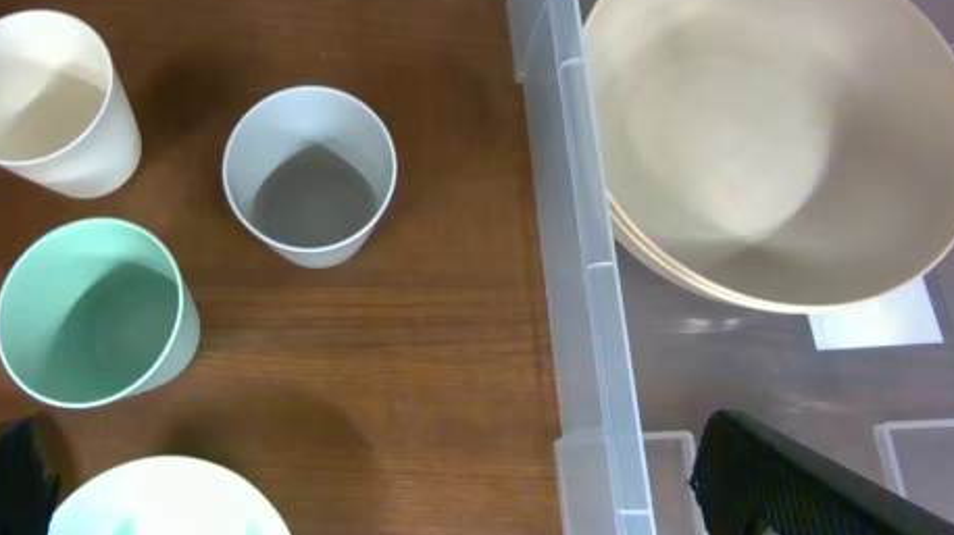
Treated as a south-up map, would the white cup located at (38, 115) lie to the south of the mint green plastic cup located at (94, 311)? yes
Swiping the mint green plastic cup located at (94, 311) away from the gripper: left or right, from the camera's view? left
